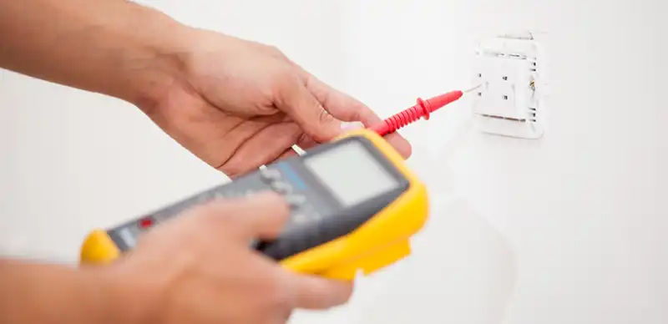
The digital multimeter near (324, 210) is how far from the camera, in cm? Round it.
around 58 cm
The yellow rubber casing near (344, 249) length, in cm? Round it.
around 18 cm
How long is the digital multimeter near (324, 210) in actual size, in cm? Round it.
around 19 cm
How far from the camera would you say the yellow rubber casing near (344, 249) is, in cm? Round it.
around 58 cm
